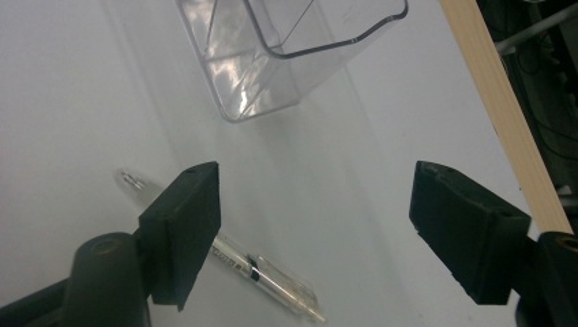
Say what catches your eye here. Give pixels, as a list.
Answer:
- clear pen (266, 277)

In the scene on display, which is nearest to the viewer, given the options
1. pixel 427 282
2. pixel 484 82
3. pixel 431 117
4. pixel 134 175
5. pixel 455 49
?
pixel 134 175

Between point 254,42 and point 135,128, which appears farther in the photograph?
point 135,128

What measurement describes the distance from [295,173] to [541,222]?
12.20 inches

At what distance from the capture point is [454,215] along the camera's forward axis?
0.252 ft

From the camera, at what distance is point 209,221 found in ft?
0.293

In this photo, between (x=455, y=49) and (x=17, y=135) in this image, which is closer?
(x=17, y=135)

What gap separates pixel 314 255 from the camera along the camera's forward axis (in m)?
0.195

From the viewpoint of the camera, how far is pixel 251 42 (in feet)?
0.370

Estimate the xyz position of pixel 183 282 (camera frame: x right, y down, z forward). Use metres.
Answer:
(-0.025, 0.029, 0.071)

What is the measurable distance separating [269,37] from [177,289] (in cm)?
18.5

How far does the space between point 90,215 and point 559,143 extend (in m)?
2.027

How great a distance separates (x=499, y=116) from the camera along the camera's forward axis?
0.331 metres

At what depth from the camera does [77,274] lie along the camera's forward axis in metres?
0.054

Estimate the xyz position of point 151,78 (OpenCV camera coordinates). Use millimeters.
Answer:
(-81, -50, 175)

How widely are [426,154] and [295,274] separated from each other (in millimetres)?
148

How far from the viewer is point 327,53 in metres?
0.124

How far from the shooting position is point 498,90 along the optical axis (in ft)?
1.109
